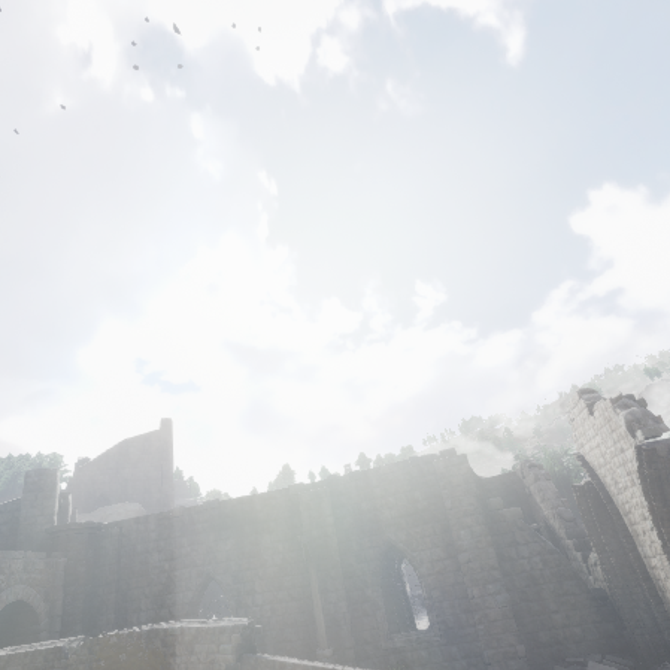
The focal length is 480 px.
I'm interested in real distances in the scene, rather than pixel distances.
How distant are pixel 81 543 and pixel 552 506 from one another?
2079cm

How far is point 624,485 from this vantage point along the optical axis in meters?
13.7

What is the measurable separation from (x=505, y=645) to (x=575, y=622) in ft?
7.94

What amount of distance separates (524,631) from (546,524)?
27.9ft

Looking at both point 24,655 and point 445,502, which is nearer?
point 24,655

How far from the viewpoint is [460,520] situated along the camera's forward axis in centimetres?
1875

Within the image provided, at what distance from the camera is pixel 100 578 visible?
20227mm

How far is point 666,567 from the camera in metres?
12.8

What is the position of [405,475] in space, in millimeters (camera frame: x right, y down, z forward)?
(2639, 5593, 19954)

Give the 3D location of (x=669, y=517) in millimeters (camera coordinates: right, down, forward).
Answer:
(7378, 4049, 11852)

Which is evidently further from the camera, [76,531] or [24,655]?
[76,531]

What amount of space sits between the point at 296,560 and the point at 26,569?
10131mm

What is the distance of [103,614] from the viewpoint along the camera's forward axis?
19614 mm

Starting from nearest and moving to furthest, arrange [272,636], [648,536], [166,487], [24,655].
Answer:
[24,655] → [648,536] → [272,636] → [166,487]

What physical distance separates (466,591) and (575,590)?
138 inches

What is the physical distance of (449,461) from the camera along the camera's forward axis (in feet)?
64.3

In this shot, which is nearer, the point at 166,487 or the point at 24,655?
the point at 24,655

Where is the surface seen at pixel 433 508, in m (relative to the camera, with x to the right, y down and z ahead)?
(3.62, 6.63, 19.37)

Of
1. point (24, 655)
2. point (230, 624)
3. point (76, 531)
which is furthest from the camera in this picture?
point (76, 531)

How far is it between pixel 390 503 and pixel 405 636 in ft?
14.3

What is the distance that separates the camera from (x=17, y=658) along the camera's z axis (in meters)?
11.6

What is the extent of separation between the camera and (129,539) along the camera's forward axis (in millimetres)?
20979

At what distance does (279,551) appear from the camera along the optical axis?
775 inches
